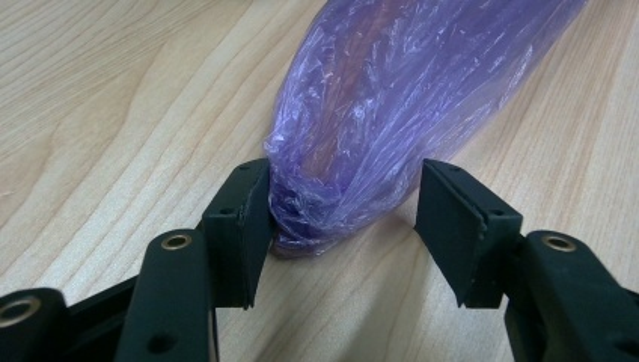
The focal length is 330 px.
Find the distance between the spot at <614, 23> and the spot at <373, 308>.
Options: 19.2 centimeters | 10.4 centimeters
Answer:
19.2 centimeters
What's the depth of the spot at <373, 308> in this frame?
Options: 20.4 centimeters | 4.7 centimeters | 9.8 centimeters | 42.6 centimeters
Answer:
9.8 centimeters
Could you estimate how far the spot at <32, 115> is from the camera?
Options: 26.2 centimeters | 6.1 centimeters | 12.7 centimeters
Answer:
12.7 centimeters
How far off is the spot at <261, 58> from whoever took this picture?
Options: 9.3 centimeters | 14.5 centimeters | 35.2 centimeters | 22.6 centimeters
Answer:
14.5 centimeters
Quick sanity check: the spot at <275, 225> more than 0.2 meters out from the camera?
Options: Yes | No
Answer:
No
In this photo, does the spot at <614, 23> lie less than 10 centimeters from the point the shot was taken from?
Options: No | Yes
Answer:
No
